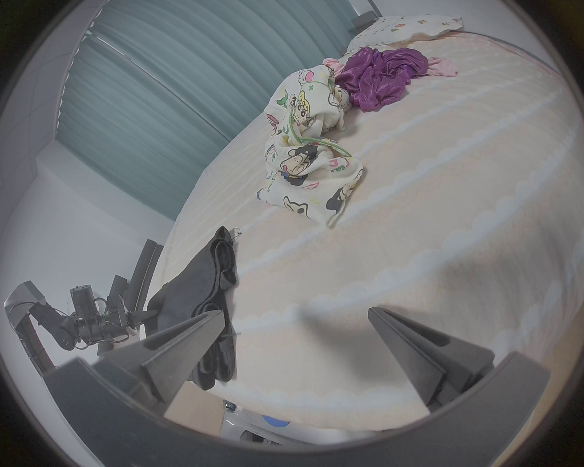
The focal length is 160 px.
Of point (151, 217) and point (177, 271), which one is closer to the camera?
point (177, 271)

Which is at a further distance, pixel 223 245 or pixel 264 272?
pixel 223 245

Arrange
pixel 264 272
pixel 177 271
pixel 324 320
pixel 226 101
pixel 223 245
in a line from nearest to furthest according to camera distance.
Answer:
pixel 324 320
pixel 264 272
pixel 223 245
pixel 177 271
pixel 226 101

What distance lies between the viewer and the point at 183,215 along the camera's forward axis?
32.62 inches

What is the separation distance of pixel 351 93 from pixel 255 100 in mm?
1391

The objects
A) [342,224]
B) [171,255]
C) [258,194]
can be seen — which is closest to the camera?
[342,224]

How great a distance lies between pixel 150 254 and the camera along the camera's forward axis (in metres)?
1.69

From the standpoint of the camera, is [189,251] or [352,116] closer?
[352,116]

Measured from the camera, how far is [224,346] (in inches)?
5.88

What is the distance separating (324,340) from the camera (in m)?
0.11

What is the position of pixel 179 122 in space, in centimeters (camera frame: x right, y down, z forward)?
(-112.1, -111.5, 115.5)

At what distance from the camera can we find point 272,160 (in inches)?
8.01

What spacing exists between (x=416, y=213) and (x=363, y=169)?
0.08 meters

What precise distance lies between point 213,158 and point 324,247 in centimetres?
188.1

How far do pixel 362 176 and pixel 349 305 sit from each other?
0.13 metres

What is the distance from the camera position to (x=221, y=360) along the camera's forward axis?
141mm

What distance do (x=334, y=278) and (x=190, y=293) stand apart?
0.723 feet

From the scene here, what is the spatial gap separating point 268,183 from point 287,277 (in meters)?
0.14

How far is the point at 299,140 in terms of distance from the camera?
169 millimetres

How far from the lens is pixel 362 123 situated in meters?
0.20

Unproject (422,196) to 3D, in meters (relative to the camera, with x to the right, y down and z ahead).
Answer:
(0.110, -0.031, 0.108)

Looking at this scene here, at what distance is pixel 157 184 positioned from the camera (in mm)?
1635

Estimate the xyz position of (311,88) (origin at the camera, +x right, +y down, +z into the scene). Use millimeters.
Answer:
(26, -189, 159)
